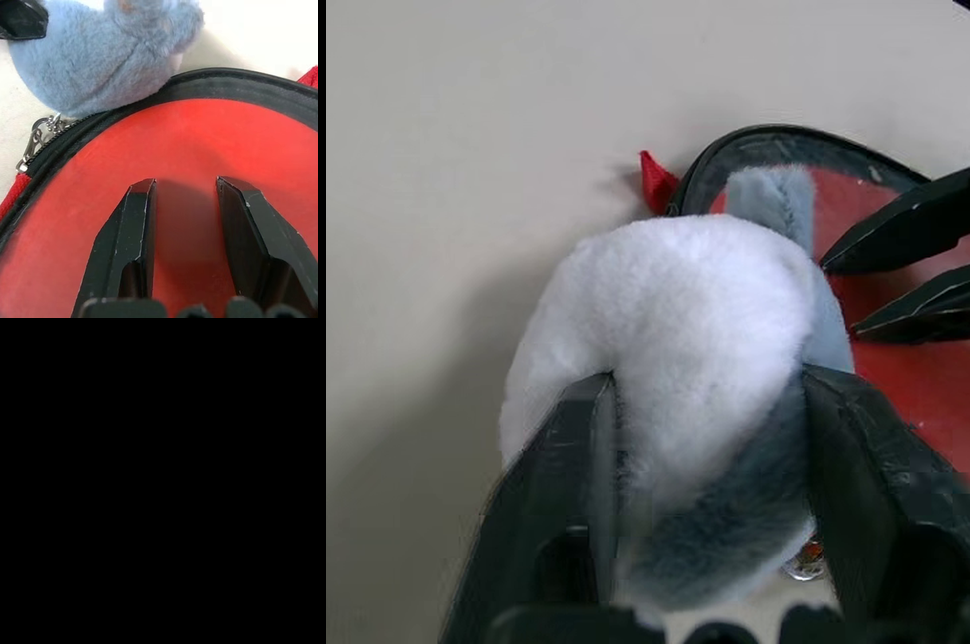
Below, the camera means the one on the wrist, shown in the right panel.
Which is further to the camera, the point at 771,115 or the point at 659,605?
the point at 771,115

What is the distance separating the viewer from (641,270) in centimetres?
9.5

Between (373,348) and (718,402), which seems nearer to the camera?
(718,402)

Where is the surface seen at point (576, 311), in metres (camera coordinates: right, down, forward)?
(-0.014, -0.002, 0.102)

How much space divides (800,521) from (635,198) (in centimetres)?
12.9

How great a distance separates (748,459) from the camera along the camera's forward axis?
82mm

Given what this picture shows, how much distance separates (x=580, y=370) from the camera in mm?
97

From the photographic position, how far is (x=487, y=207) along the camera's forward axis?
0.531 feet

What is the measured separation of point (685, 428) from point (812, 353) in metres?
0.027

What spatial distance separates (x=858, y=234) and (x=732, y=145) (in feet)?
0.201

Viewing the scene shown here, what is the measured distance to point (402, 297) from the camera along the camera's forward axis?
0.136m

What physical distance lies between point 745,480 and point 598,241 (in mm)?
54

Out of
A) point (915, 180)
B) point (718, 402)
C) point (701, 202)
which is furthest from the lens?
point (915, 180)

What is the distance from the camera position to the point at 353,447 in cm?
11.5

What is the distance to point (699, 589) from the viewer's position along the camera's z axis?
3.45 inches

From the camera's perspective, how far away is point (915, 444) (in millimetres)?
68

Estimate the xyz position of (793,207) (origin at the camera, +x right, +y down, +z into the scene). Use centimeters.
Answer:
(3.5, -2.8, 12.7)

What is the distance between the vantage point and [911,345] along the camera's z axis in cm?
18.0

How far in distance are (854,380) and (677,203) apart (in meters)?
0.103

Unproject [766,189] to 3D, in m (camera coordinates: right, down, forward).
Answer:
(0.028, -0.031, 0.125)

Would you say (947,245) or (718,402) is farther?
(947,245)

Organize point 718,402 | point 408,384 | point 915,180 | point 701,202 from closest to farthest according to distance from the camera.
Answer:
point 718,402
point 408,384
point 701,202
point 915,180

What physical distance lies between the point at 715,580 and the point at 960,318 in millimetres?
106
